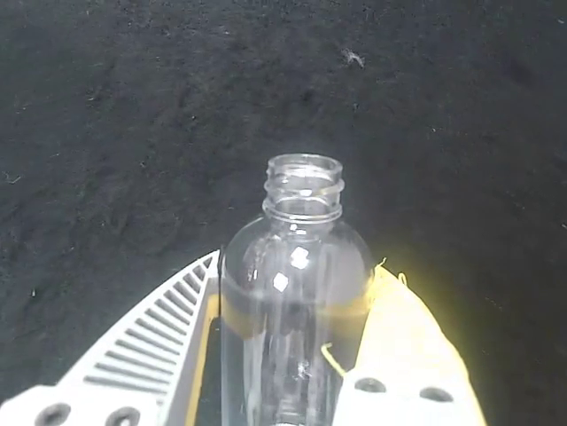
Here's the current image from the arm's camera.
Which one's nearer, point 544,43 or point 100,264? point 100,264
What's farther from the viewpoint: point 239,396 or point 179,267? point 179,267
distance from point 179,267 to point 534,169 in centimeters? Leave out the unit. 19.8
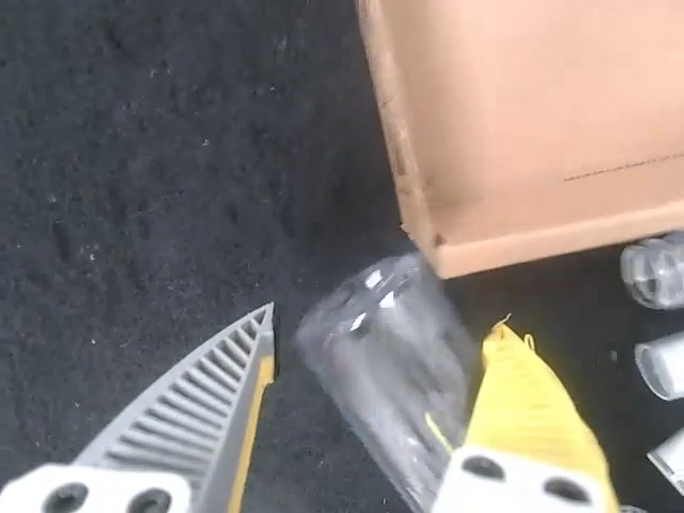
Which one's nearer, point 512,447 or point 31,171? point 512,447
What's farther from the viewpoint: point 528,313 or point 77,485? point 528,313
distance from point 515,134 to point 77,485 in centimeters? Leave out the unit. 13.9
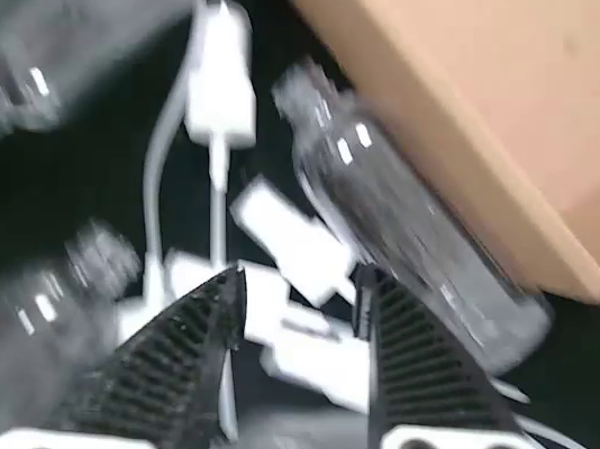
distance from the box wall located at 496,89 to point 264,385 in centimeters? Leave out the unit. 14.2
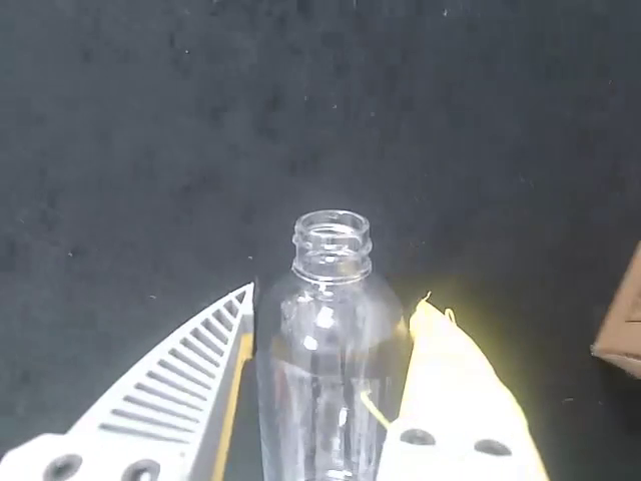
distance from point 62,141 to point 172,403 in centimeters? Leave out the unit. 19.3
